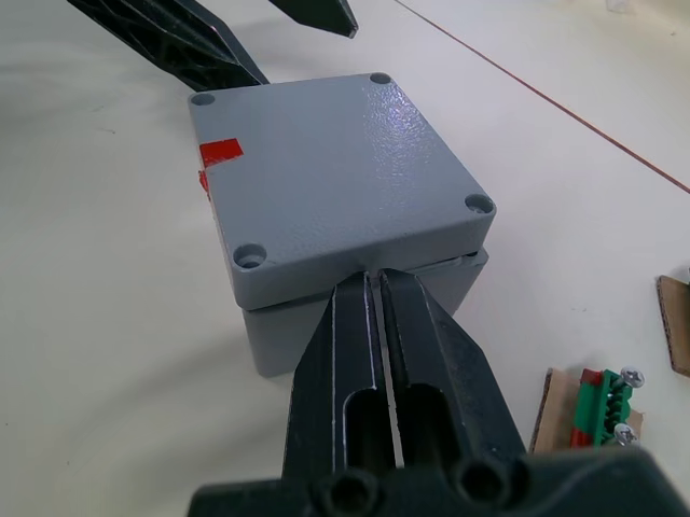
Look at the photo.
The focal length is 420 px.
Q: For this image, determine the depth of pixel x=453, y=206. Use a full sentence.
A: Seen from the camera, pixel x=453, y=206 lies at a depth of 10.3cm.
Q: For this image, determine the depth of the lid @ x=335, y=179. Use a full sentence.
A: Seen from the camera, the lid @ x=335, y=179 lies at a depth of 10.6cm.
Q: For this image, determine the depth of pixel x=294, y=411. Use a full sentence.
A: Seen from the camera, pixel x=294, y=411 lies at a depth of 6.8cm.
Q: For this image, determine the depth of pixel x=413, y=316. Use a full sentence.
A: Seen from the camera, pixel x=413, y=316 lies at a depth of 8.6cm.
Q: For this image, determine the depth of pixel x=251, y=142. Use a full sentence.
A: Seen from the camera, pixel x=251, y=142 lies at a depth of 11.2cm.
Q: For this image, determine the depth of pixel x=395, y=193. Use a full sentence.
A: Seen from the camera, pixel x=395, y=193 lies at a depth of 10.4cm.
